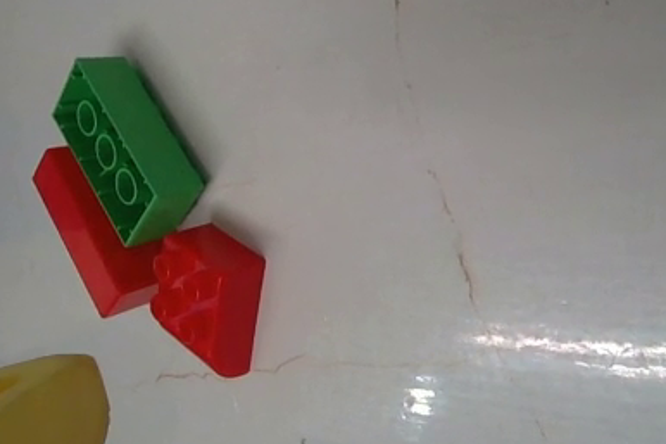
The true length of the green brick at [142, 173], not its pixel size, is 2.7 in.
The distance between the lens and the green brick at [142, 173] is 8.9 in.
